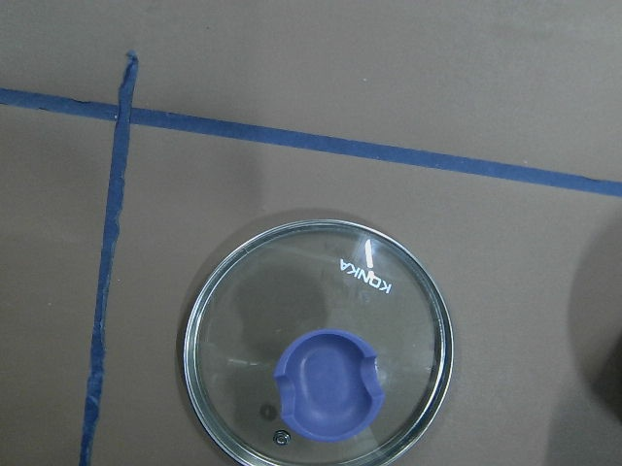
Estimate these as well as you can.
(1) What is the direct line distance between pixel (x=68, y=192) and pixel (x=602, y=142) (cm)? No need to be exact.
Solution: 35 centimeters
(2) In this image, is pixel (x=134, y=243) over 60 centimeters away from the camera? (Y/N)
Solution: N
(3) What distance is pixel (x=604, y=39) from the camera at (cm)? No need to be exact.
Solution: 29 centimeters
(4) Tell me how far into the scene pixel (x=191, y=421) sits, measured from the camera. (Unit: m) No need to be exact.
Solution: 0.29 meters
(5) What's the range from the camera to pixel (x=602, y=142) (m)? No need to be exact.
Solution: 0.30 meters
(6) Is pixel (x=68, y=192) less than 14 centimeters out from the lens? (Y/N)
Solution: N
